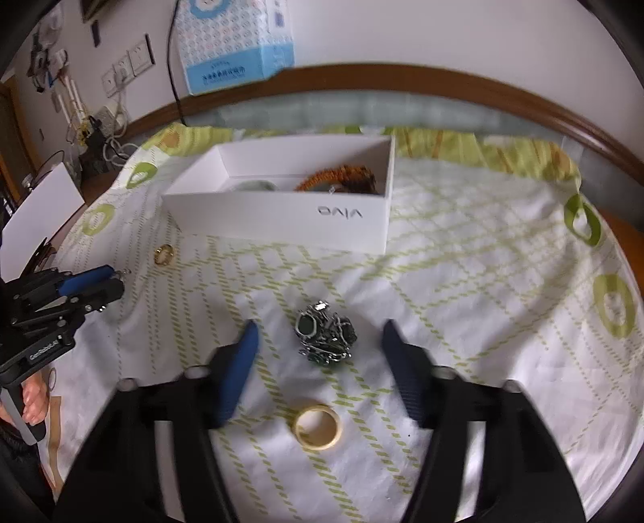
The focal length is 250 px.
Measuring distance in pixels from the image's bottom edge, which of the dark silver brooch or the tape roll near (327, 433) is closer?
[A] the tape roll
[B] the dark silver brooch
A

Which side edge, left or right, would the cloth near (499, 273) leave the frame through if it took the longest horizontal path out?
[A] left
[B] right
A

